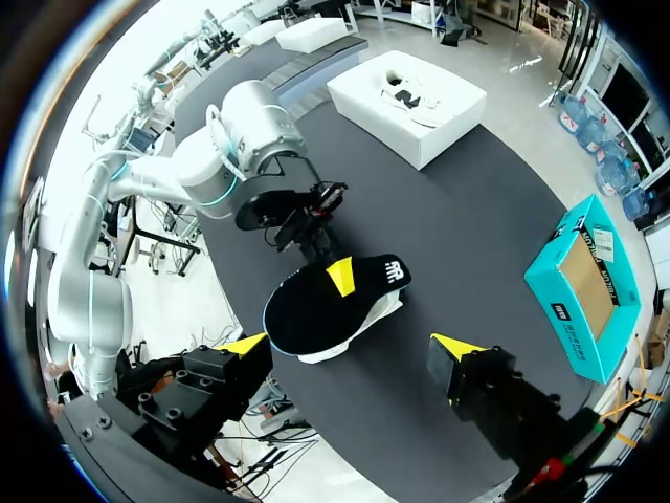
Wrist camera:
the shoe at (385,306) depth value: 42.5 centimeters
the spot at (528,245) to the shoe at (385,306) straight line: 41.5 centimeters
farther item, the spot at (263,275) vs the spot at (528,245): the spot at (263,275)
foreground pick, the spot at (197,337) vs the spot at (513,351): the spot at (513,351)
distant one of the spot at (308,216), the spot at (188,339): the spot at (188,339)
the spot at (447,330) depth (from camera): 45.7 centimeters
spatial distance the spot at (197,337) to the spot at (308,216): 202.9 centimeters
